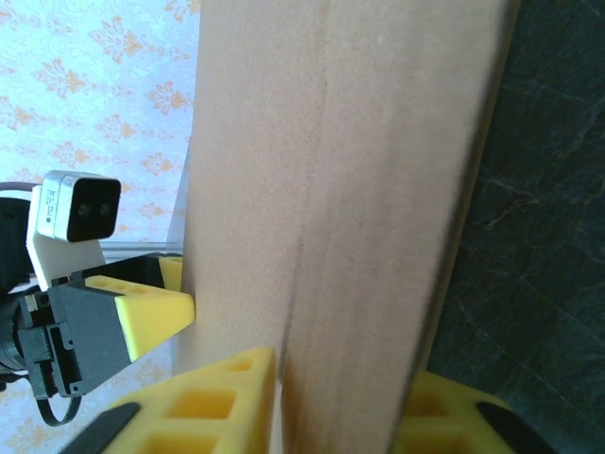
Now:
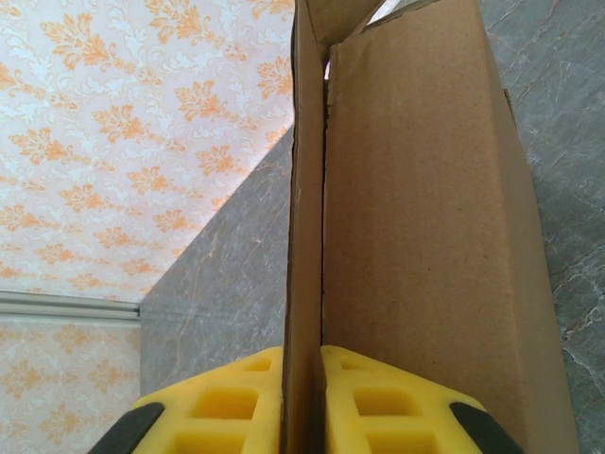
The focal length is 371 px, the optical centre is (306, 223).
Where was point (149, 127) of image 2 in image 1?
[87, 77]
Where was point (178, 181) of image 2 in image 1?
[142, 125]
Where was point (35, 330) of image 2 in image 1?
hidden
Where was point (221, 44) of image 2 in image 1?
out of view
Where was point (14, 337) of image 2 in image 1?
hidden
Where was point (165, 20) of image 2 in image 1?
out of view
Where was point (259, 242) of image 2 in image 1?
hidden
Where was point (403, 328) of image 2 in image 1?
moved
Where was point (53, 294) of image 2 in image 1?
hidden
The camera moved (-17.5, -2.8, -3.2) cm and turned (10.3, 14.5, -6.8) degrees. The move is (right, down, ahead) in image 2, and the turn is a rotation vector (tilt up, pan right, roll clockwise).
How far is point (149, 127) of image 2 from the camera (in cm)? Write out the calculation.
Match in image 1: (87, 77)
Lens distortion: small
Corrected for the turn = (87, 77) rotated by (-10.3, -14.5, 6.8) degrees = (-24, 95)
Shift in x = -24 − 149 = -173 px
Pixels from centre = -24 − 306 = -330 px
Depth = (focal length × move right − pixels from centre × move ahead) ÷ shift = (371 × (-17.5) − (-330) × (-3.2)) ÷ (-173) = (-6492.5 − 1056) ÷ (-173) = -7548.5 ÷ (-173) = 43.6 cm
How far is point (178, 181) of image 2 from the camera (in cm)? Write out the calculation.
Match in image 1: (142, 125)
Lens distortion: small
Corrected for the turn = (142, 125) rotated by (-10.3, -14.5, 6.8) degrees = (34, 158)
Shift in x = 34 − 178 = -144 px
Pixels from centre = 34 − 306 = -272 px
Depth = (focal length × move right − pixels from centre × move ahead) ÷ shift = (371 × (-17.5) − (-272) × (-3.2)) ÷ (-144) = (-6492.5 − 870.4) ÷ (-144) = -7362.9 ÷ (-144) = 51.1 cm
